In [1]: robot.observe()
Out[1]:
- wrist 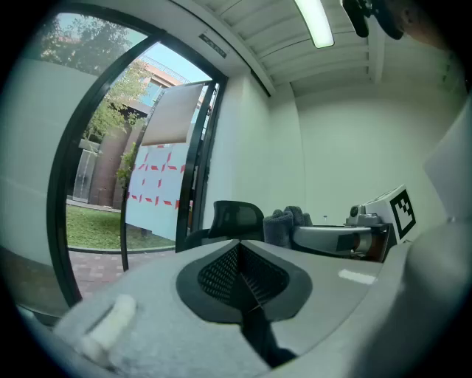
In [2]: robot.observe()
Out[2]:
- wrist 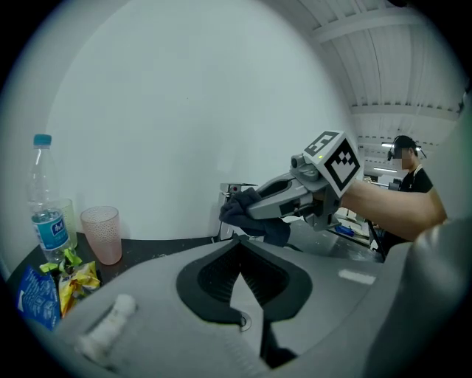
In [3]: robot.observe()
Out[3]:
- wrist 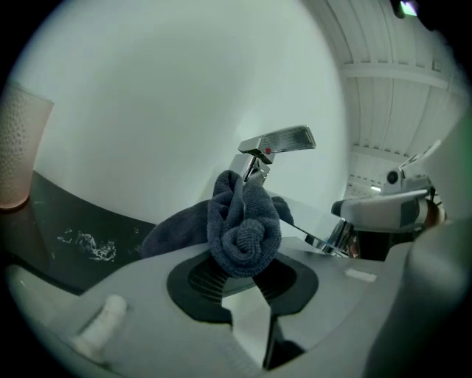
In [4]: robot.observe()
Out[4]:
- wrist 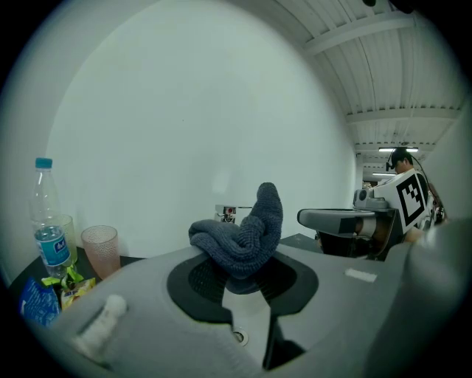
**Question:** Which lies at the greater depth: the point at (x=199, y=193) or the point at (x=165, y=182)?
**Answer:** It's the point at (x=199, y=193).

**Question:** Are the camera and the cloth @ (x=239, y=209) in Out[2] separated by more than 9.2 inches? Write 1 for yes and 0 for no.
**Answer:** 0

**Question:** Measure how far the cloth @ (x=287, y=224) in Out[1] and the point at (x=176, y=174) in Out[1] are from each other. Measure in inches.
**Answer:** Straight line: 36.5 inches.

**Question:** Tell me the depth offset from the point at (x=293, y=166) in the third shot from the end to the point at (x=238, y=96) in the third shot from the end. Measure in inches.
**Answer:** About 4.2 inches.

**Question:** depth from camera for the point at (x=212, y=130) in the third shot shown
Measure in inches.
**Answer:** Somewhere near 6.6 inches.

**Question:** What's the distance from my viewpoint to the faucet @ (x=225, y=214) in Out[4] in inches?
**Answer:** Roughly 9.8 inches from the viewpoint.

